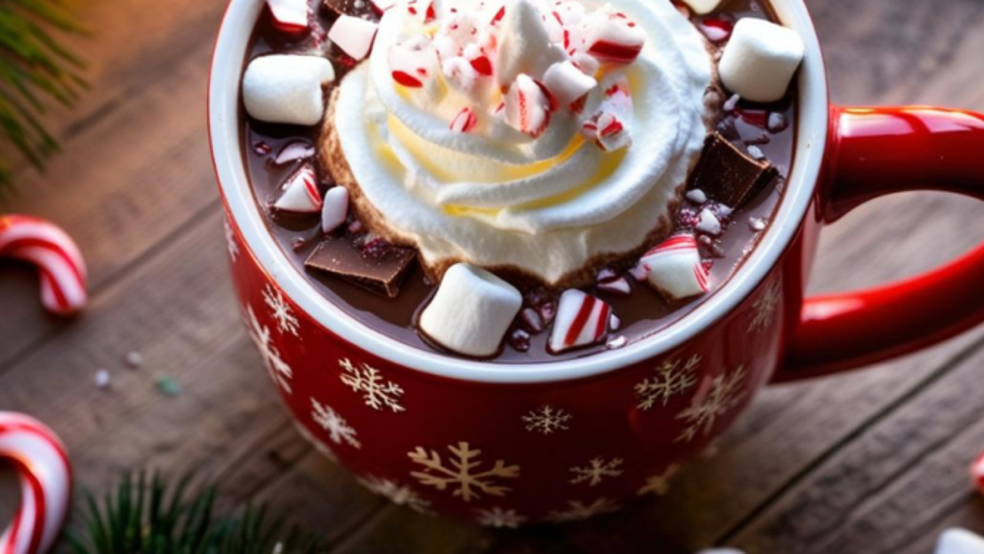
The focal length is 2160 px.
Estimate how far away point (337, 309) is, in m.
0.33
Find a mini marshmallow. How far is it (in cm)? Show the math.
Location: (470, 310)
Endpoints: (428, 335), (513, 287)
Size in pixels = sqrt((513 - 428)**2 + (335 - 287)**2) = 98 px
Actual size ~ 1.5 cm
Depth = focal length * actual size / size in pixels = 2160 * 1.5 / 98 = 33.1 cm
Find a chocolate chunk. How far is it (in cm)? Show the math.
Location: (363, 265)
Endpoints: (307, 257), (406, 271)
Size in pixels = sqrt((406 - 307)**2 + (271 - 257)**2) = 100 px
Actual size ~ 1.5 cm
Depth = focal length * actual size / size in pixels = 2160 * 1.5 / 100 = 32.4 cm
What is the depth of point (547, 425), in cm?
33.5
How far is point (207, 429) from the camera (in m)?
0.41
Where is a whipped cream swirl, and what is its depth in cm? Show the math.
Location: (525, 115)
Endpoints: (342, 147), (710, 80)
Size in pixels = sqrt((710 - 342)**2 + (147 - 80)**2) = 374 px
Actual size ~ 5.7 cm
Depth = focal length * actual size / size in pixels = 2160 * 5.7 / 374 = 32.9 cm
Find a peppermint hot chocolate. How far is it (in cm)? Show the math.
Location: (520, 113)
Endpoints: (243, 109), (793, 113)
Size in pixels = sqrt((793 - 243)**2 + (113 - 109)**2) = 550 px
Actual size ~ 8.6 cm
Depth = focal length * actual size / size in pixels = 2160 * 8.6 / 550 = 33.8 cm
